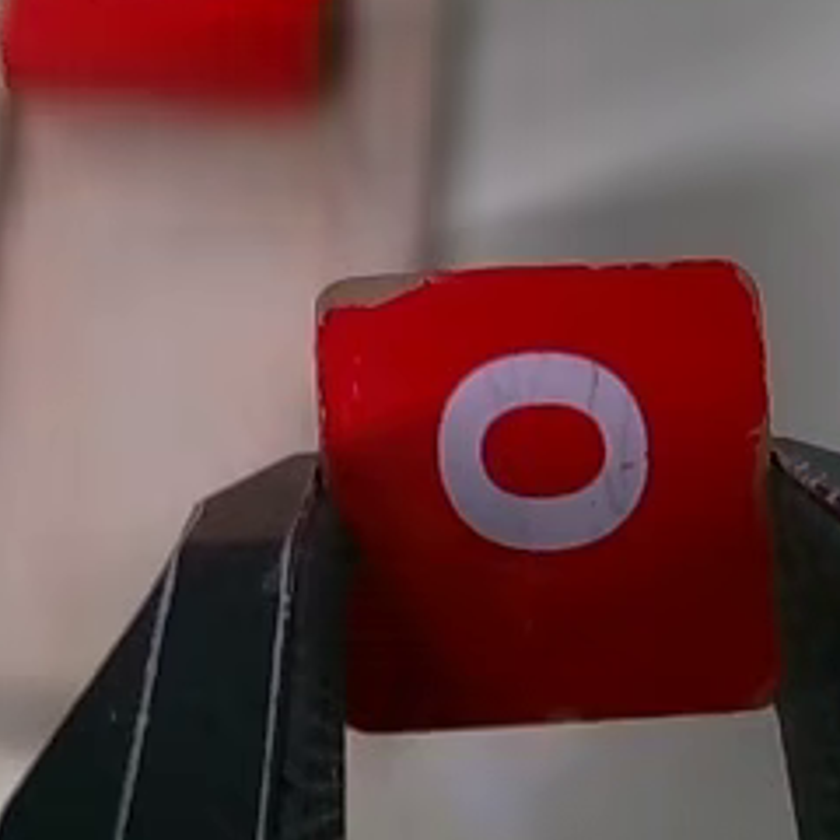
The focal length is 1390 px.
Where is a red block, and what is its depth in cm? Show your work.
Location: (544, 432)
Opposite edges: (536, 271), (561, 718)
Apparent span = sqrt((561 - 536)**2 + (718 - 271)**2) = 448 px
True span ~ 3.1 cm
Depth = focal length * true span / apparent span = 1390 * 3.1 / 448 = 9.6 cm
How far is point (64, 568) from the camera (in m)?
0.15
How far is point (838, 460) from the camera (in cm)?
9.5
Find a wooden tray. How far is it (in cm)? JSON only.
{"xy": [36, 327], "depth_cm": 15.5}
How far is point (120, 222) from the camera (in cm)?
15.6
